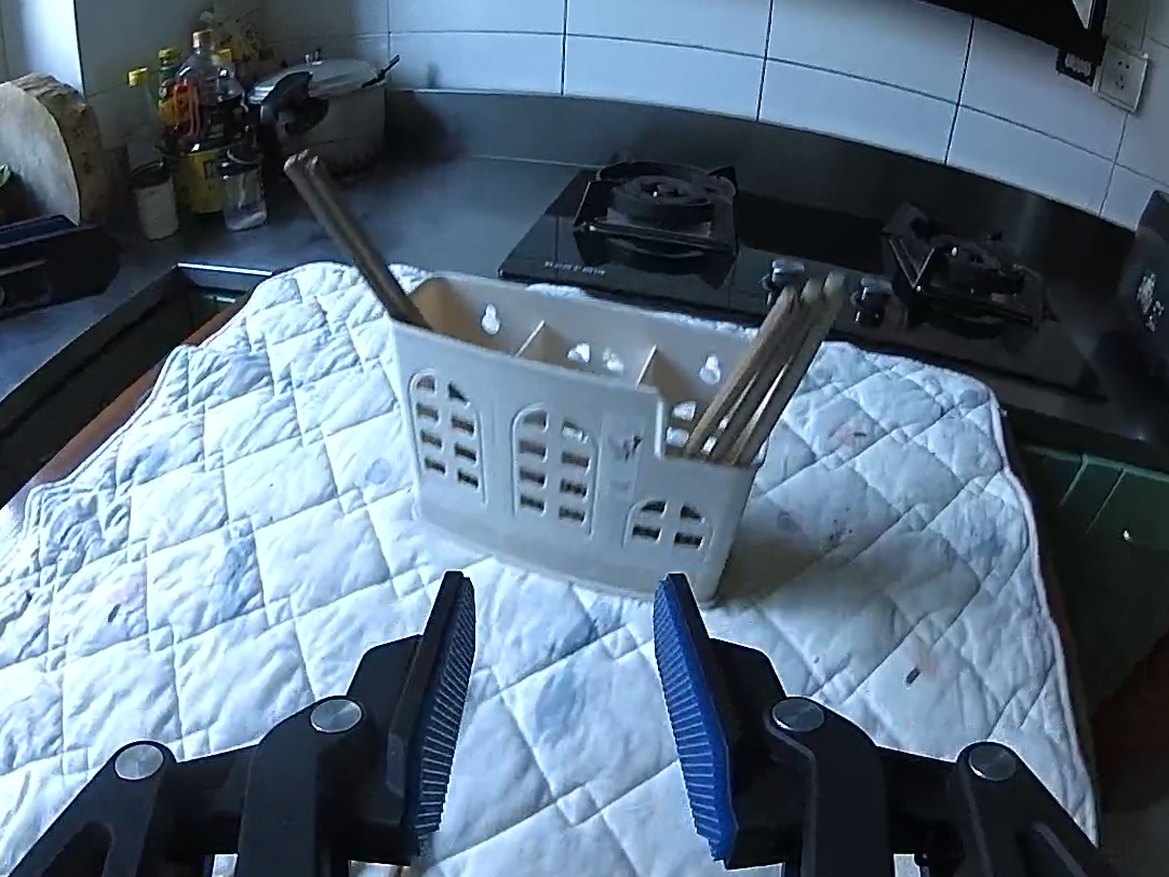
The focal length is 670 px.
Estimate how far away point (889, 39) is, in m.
0.820
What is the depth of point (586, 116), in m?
1.026
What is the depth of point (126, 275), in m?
0.754
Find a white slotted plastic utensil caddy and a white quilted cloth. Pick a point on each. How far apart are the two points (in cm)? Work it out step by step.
White slotted plastic utensil caddy: at (550, 415), depth ~ 31.0 cm
White quilted cloth: at (209, 580), depth ~ 35.9 cm
Difference across the image ~ 23.1 cm
Depth difference = 35.9 - 31.0 = 4.9 cm
Total distance = sqrt(difference across the image**2 + depth difference**2) = sqrt(23.1**2 + 4.9**2) = 23.6 cm
